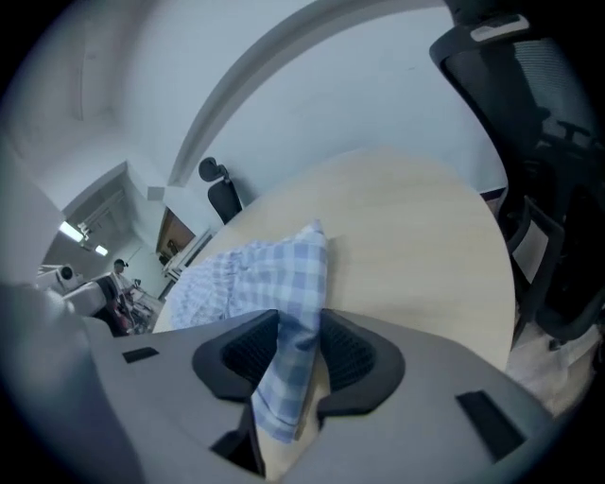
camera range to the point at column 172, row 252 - 304.7 centimeters
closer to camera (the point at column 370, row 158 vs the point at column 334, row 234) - the point at column 334, row 234
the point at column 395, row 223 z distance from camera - 12.2 centimeters
